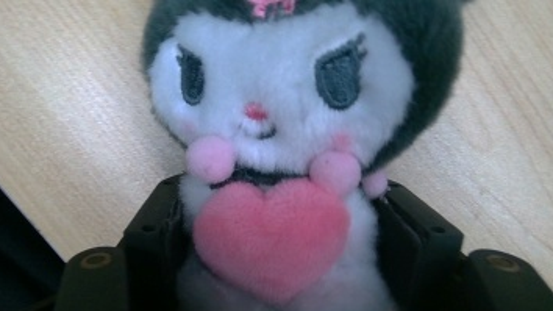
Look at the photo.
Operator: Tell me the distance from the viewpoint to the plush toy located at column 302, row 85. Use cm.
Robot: approx. 7.0 centimetres
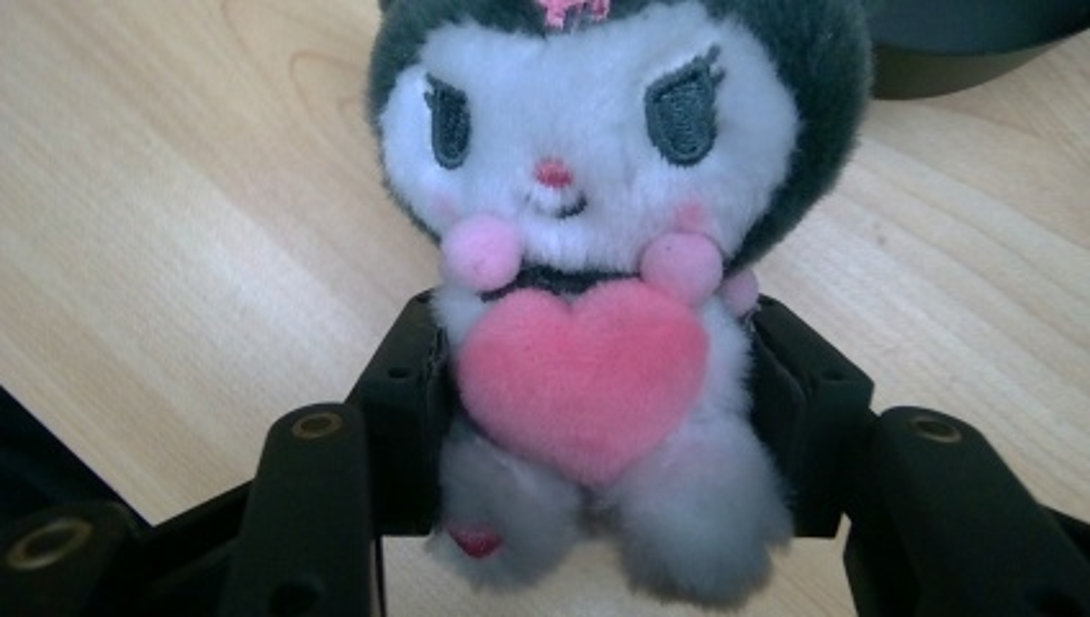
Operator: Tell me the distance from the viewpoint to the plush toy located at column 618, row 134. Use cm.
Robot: approx. 7.3 centimetres
